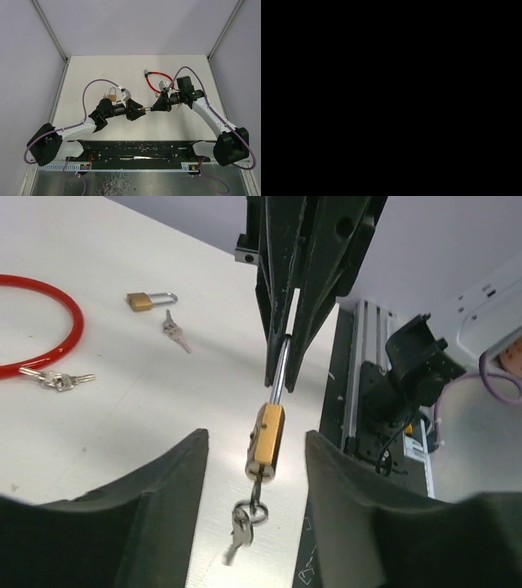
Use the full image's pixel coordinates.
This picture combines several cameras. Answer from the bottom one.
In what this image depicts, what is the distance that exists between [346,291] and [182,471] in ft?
0.511

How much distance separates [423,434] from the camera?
1.610 ft

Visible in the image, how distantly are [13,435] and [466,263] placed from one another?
2.469ft

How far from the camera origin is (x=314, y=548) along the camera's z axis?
0.345 m

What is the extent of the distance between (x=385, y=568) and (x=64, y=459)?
323 millimetres

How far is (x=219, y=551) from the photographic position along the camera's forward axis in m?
0.297

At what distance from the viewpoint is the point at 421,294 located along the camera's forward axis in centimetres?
65.9

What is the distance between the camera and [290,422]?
42.1 cm

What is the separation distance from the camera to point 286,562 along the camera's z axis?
12.25 inches

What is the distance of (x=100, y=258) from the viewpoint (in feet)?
1.637

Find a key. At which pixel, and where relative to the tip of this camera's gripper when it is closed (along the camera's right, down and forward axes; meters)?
(257, 487), offset (0.001, 0.018, -0.020)

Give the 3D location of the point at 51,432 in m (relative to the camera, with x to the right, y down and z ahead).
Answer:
(-0.211, 0.036, 0.313)

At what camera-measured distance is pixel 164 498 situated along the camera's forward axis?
0.088 meters

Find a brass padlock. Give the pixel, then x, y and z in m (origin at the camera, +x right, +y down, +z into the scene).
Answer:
[269, 439], at (0.002, 0.017, 0.123)

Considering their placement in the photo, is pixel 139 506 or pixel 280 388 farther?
pixel 280 388

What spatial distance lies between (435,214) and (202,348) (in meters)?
0.477

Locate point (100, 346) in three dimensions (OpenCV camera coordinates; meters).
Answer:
(-0.204, -0.063, 0.395)

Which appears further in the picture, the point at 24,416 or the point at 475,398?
the point at 475,398

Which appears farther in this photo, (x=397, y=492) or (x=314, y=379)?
(x=314, y=379)
